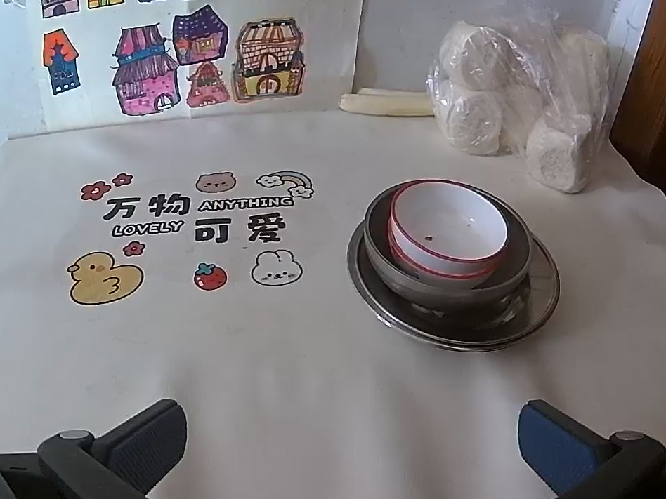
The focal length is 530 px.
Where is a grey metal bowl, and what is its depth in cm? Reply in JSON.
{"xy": [512, 269], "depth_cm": 36.3}
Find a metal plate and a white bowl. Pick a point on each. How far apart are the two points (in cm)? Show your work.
Metal plate: pixel (527, 310), depth ≈ 37.8 cm
White bowl: pixel (445, 228), depth ≈ 38.3 cm
Offset across the image ≈ 8.7 cm
Depth offset = 38.3 - 37.8 = 0.5 cm
Total distance = √(offset across the image² + depth offset²) = √(8.7² + 0.5²) = 8.7 cm
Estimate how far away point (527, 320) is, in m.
0.371
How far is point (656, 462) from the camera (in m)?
0.080
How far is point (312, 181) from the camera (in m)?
0.517
